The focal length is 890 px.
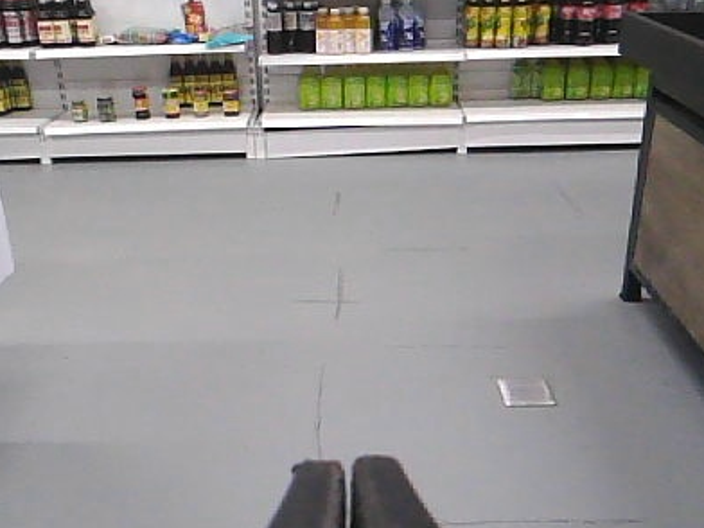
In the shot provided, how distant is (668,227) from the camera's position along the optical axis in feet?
7.006

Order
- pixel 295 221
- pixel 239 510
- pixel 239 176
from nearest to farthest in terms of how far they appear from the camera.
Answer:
pixel 239 510 → pixel 295 221 → pixel 239 176

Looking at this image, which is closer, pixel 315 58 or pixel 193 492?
pixel 193 492

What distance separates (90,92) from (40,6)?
0.462 m

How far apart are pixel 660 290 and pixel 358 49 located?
209.5cm

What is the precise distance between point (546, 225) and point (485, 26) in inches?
49.63

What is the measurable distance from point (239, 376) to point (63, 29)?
7.799ft

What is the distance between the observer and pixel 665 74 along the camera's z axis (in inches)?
77.01

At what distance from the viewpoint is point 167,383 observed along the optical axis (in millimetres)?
2104

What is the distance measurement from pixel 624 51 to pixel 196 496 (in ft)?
4.910

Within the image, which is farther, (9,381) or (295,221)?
(295,221)

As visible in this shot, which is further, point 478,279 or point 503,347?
point 478,279

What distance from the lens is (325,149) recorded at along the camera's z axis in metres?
3.975

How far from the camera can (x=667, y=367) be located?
6.974 feet

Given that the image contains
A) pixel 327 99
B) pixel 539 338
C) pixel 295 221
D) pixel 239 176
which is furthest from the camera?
pixel 327 99

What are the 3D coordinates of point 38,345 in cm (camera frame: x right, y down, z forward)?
(-81.5, 21.4, 230.0)

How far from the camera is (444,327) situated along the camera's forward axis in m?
2.350

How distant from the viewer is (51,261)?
9.422ft

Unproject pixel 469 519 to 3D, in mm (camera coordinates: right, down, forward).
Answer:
(214, 468, 1609)

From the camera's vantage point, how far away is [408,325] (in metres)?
2.366

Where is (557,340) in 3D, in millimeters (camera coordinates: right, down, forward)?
(522, 196, 2269)

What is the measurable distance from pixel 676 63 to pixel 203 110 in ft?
8.381

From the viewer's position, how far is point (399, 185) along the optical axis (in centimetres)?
354.6
